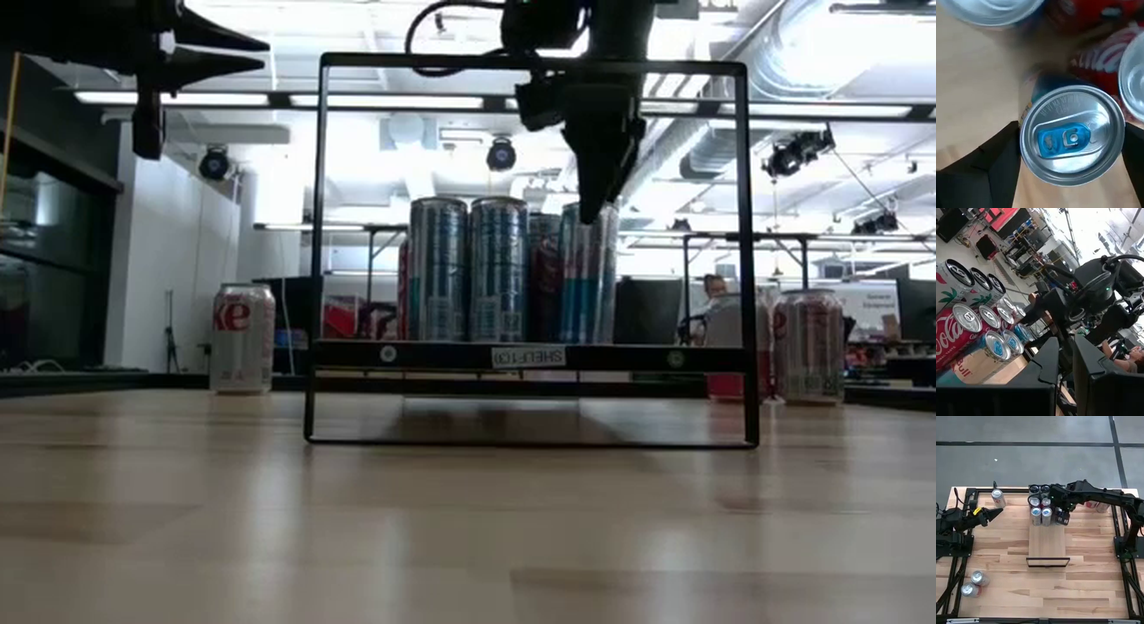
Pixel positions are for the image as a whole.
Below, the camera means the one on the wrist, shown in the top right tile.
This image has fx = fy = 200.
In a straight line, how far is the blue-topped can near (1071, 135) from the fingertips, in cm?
1.5 cm
